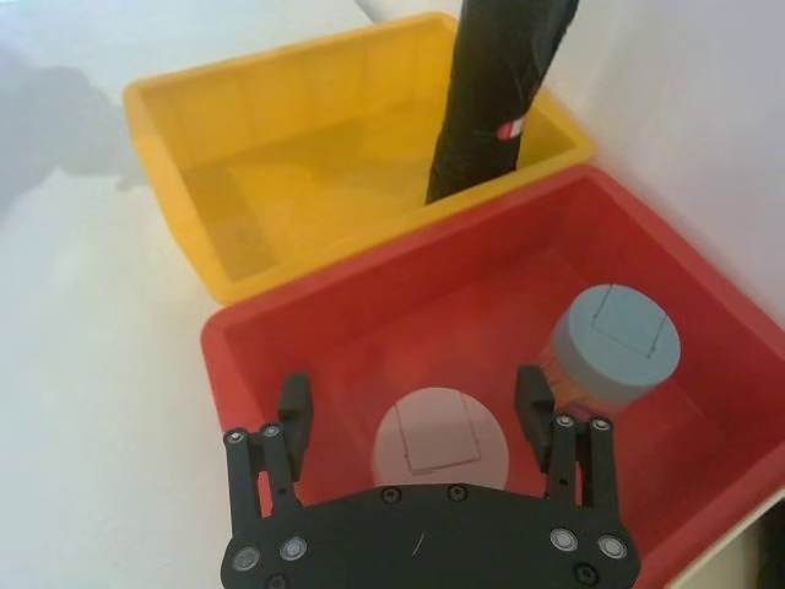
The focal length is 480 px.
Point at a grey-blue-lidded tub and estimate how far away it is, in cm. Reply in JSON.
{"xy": [613, 345], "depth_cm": 20.4}
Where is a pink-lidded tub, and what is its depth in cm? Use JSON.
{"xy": [440, 446], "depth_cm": 17.6}
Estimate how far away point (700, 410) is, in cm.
27.1
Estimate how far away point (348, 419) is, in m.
0.260
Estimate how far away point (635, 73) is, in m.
0.270
